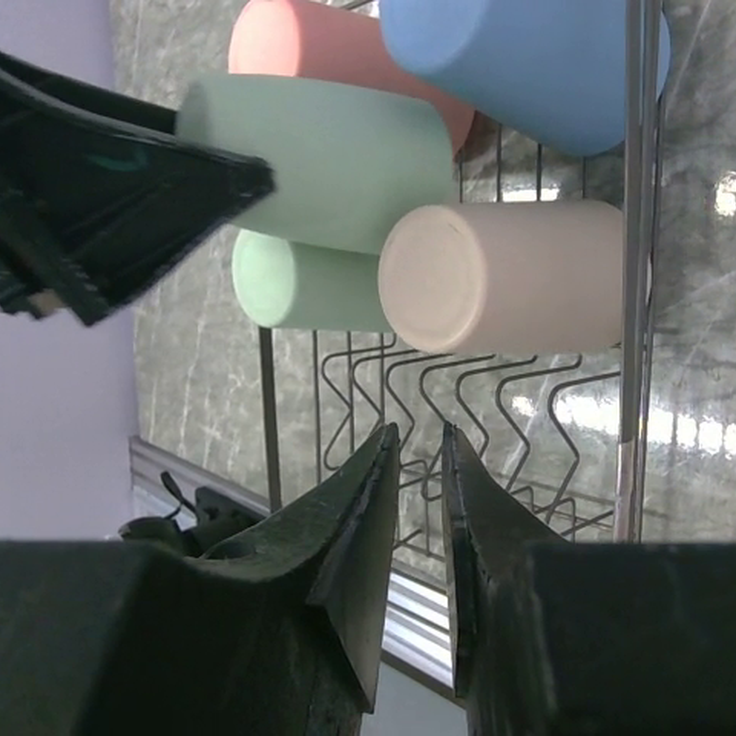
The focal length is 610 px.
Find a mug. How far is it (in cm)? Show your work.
Pixel: (358, 157)
Opposite edges: (301, 241), (327, 81)
Span in pixels = √((327 − 301)² + (241 − 81)²) = 162 px
Actual span ≈ 6.8 cm
Depth = focal length × actual span / span in pixels = 610 × 6.8 / 162 = 25.6 cm
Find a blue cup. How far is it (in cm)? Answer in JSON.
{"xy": [538, 65], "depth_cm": 24.4}
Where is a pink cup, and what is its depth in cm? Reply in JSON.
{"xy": [282, 37], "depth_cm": 29.1}
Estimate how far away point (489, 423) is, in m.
0.43
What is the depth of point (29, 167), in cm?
17.7
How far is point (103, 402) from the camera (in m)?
0.81
